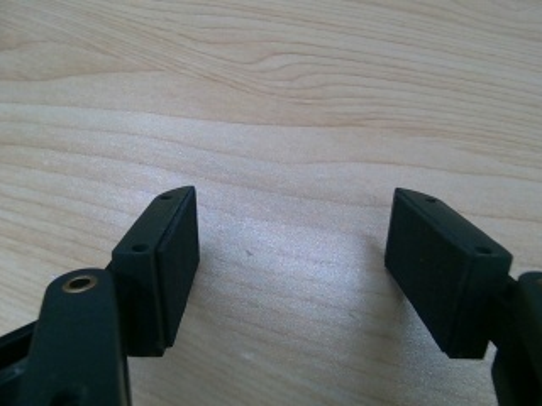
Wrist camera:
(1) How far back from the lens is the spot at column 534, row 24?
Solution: 162 mm
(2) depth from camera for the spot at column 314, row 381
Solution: 92 mm
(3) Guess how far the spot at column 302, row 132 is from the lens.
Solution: 130 mm
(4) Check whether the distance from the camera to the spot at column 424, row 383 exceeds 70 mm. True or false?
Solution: true
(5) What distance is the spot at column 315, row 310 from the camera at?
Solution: 100 mm
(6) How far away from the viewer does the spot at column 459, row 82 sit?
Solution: 144 mm
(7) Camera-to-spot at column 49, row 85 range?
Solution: 139 mm
